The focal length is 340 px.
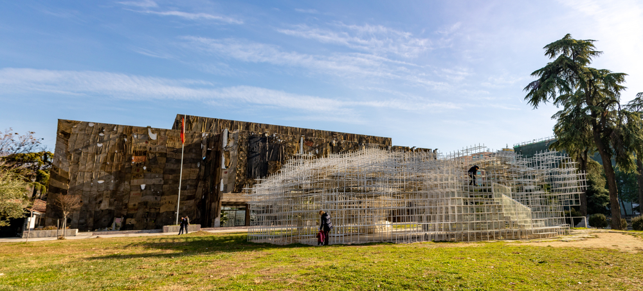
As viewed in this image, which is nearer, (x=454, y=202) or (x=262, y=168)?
(x=454, y=202)

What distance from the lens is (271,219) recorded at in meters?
19.3

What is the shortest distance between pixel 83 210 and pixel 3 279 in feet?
94.7

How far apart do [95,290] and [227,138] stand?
30.6m

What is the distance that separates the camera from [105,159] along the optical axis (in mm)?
33812

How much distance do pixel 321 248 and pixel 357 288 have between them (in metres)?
6.61

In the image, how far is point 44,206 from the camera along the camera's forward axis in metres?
33.7

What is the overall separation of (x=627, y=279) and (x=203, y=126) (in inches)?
1548

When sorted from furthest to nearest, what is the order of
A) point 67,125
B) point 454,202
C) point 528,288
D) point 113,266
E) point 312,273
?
1. point 67,125
2. point 454,202
3. point 113,266
4. point 312,273
5. point 528,288

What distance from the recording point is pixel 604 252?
10734 millimetres

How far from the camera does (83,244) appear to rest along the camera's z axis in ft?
54.7

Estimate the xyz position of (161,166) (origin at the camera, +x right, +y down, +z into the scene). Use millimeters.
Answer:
(-16618, 2173, 35031)

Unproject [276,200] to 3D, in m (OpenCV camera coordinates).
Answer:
(-2.30, 2.78, 17.06)

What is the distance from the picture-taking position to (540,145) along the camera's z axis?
61.2 metres

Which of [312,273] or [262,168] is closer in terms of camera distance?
[312,273]

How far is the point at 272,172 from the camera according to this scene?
1469 inches

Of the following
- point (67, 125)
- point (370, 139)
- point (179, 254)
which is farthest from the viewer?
point (370, 139)

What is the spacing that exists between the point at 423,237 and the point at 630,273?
8295 millimetres

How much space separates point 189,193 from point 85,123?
12.5 m

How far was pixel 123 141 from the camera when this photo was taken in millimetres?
34688

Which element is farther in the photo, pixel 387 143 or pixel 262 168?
pixel 387 143

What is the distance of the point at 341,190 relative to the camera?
59.5 ft

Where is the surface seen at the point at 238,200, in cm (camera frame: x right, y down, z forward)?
(-862, 573, 3512)
